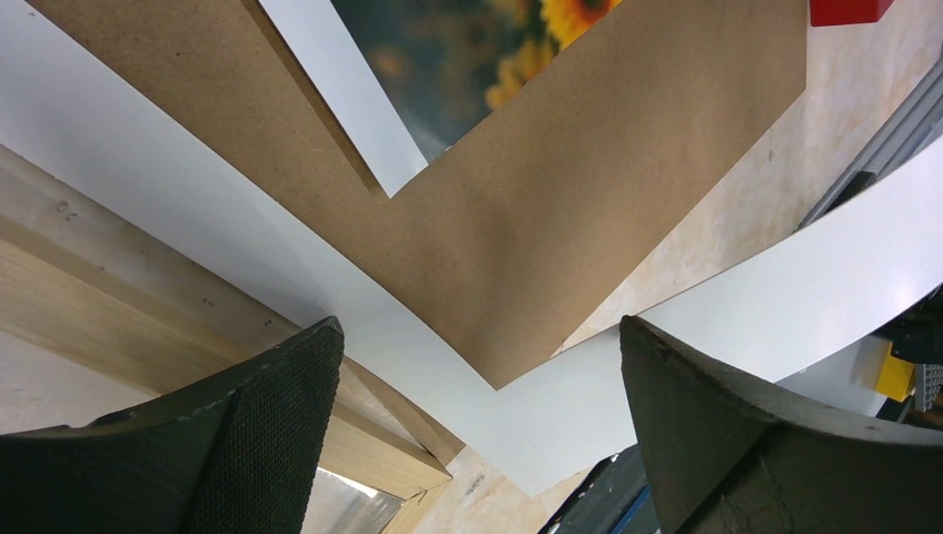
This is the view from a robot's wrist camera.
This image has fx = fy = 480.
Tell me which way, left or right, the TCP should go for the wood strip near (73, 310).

Left

